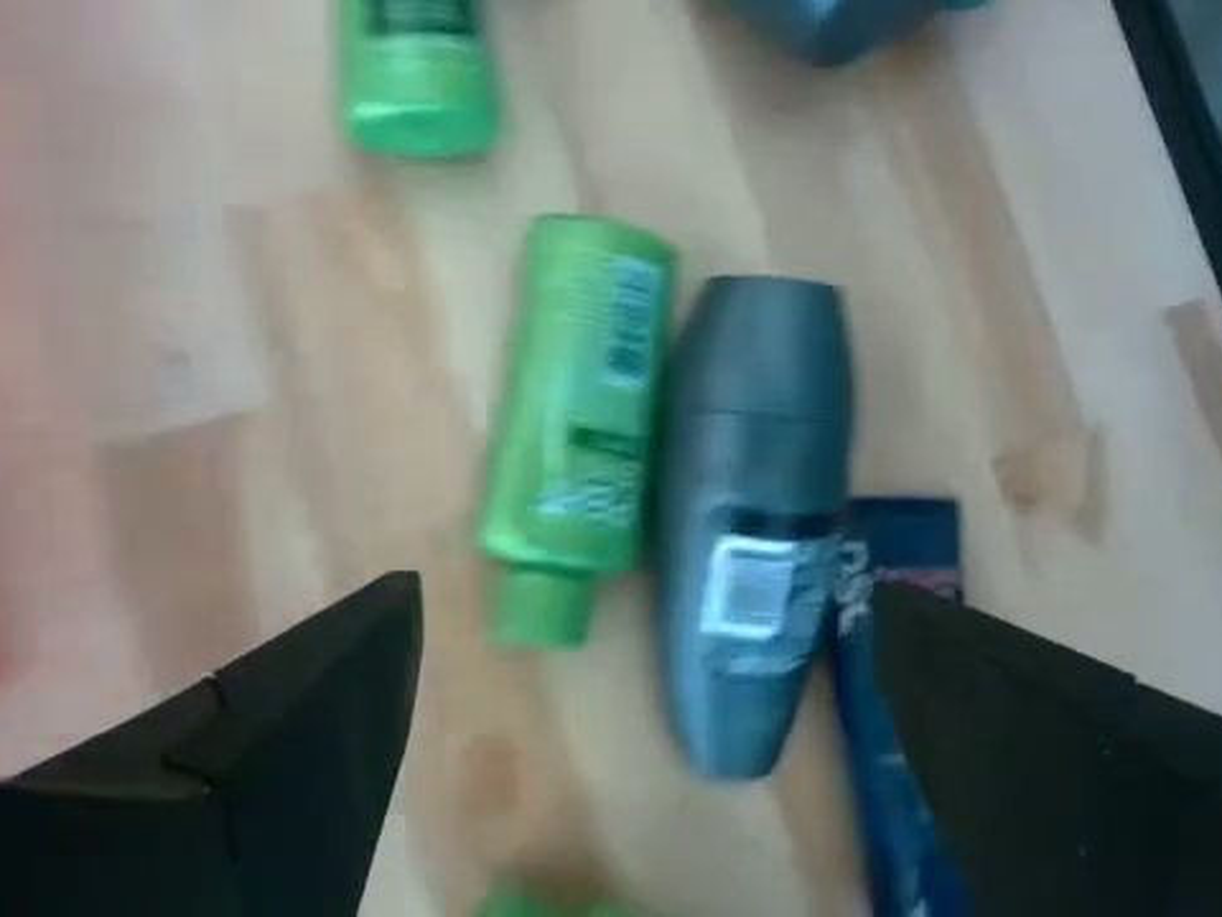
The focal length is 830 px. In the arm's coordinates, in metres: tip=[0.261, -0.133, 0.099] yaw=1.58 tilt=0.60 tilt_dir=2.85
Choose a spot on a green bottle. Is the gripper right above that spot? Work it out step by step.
Green bottle: at (563, 505)
Spot straight below the gripper: (542, 630)
Gap right in the picture ≈ 0.003 m
Gap up in the picture ≈ 0.029 m
Picture right, in the arm's axes = (cos(yaw), sin(yaw)) = (cos(1.58), sin(1.58)) = (-0.009, 1.000)
Picture up, in the arm's axes = (-sin(yaw), cos(yaw)) = (-1.000, -0.009)
Move = gap right × picture right + gap up × picture up = 0.003 × (-0.009, 1.000) + 0.029 × (-1.000, -0.009) = (-0.029, 0.003) m
New position = tip + move = (0.261, -0.133) + (-0.029, 0.003) = (0.232, -0.130) m
Length of the move = √((-0.029)² + 0.003²) = 0.029 m
Lined up (within 0.02 m)? 0.029 ≥ 0.02, so no
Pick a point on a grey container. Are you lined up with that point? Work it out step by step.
Grey container: at (757, 385)
Spot straight below the gripper: (542, 630)
Gap right in the picture ≈ 0.047 m
Gap up in the picture ≈ 0.057 m
Picture right, in the arm's axes = (cos(yaw), sin(yaw)) = (cos(1.58), sin(1.58)) = (-0.009, 1.000)
Picture up, in the arm's axes = (-sin(yaw), cos(yaw)) = (-1.000, -0.009)
Move = gap right × picture right + gap up × picture up = 0.047 × (-0.009, 1.000) + 0.057 × (-1.000, -0.009) = (-0.057, 0.046) m
New position = tip + move = (0.261, -0.133) + (-0.057, 0.046) = (0.204, -0.087) m
Length of the move = √((-0.057)² + 0.046²) = 0.073 m
Lined up (within 0.02 m)? 0.073 ≥ 0.02, so no
